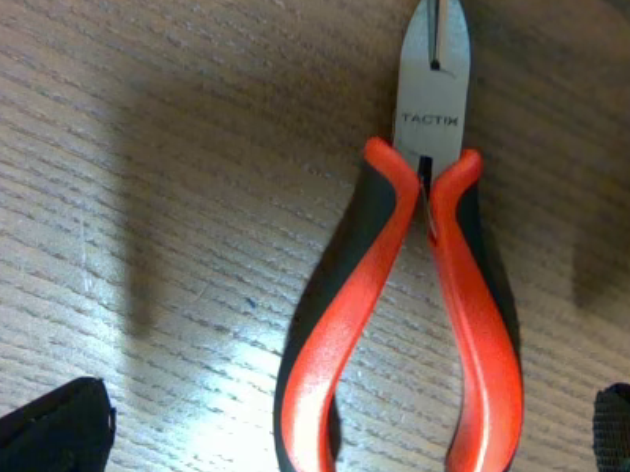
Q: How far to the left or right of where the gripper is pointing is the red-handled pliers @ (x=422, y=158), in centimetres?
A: Right 1.3 centimetres
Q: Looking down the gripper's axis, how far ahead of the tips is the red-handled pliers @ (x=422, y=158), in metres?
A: About 0.021 metres
